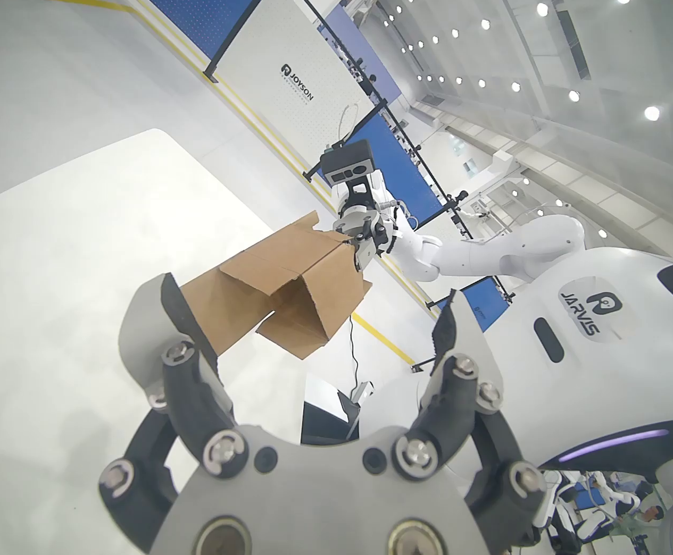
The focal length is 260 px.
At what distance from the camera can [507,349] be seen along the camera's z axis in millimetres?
399

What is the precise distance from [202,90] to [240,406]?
283.9cm

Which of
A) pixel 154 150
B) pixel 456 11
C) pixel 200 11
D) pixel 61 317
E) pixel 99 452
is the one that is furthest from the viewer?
pixel 456 11

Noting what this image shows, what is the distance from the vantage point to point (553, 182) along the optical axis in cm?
500.9

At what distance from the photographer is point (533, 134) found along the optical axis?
206.02 inches

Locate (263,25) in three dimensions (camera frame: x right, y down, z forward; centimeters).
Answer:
(-67.6, -235.0, 222.7)

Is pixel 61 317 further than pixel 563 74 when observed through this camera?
No

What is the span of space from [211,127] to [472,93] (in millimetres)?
6435

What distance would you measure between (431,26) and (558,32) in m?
2.689

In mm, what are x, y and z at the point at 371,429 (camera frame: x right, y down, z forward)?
(81, 349, 575)

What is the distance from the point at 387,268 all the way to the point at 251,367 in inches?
134.31

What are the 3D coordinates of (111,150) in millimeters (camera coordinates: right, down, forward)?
(-439, -250, 453)

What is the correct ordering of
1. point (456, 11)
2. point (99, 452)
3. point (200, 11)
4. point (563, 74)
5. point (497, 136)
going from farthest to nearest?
1. point (497, 136)
2. point (456, 11)
3. point (563, 74)
4. point (200, 11)
5. point (99, 452)

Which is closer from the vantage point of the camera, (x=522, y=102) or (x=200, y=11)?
(x=200, y=11)

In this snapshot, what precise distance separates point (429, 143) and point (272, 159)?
4.713 metres

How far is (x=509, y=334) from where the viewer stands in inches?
16.01

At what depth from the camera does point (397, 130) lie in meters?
3.085

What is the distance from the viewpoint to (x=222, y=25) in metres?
2.223

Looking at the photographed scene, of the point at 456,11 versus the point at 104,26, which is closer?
the point at 104,26

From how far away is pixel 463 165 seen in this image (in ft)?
19.305

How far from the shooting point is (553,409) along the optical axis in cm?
31.3

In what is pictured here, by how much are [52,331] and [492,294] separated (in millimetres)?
4656

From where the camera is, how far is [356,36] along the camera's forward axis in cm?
383.6
